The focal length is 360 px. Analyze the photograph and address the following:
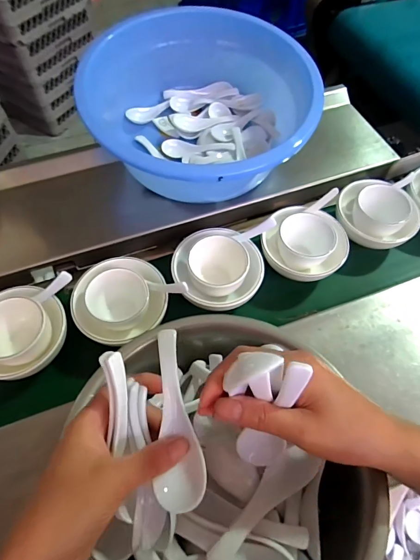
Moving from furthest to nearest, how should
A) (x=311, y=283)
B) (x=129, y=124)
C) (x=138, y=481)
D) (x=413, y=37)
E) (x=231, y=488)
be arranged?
1. (x=413, y=37)
2. (x=129, y=124)
3. (x=311, y=283)
4. (x=231, y=488)
5. (x=138, y=481)

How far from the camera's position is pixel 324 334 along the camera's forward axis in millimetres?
440

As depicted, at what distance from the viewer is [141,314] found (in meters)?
0.445

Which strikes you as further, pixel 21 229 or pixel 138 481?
pixel 21 229

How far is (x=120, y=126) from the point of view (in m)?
0.583

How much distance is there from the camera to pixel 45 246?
0.558m

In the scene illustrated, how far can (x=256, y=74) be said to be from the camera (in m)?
0.585

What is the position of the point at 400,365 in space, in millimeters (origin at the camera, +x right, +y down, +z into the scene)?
(222, 100, 424)

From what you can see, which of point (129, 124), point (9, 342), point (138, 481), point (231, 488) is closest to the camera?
point (138, 481)

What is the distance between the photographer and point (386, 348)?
429 mm

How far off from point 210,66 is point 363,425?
0.583m

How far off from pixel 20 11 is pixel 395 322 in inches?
72.13

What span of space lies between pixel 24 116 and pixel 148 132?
1.690 m

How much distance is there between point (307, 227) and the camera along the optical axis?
20.11 inches

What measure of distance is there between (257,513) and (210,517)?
0.036 m

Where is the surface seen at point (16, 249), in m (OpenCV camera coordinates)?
(-0.286, -0.046, 0.537)

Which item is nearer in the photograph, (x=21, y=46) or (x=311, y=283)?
(x=311, y=283)

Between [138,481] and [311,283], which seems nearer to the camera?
[138,481]

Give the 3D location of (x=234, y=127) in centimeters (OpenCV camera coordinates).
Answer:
(3.9, -24.3, 57.7)

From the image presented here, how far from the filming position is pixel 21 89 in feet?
5.567

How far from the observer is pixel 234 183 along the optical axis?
53.1 centimetres

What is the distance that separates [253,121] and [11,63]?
152.2 centimetres

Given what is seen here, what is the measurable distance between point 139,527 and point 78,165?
548mm
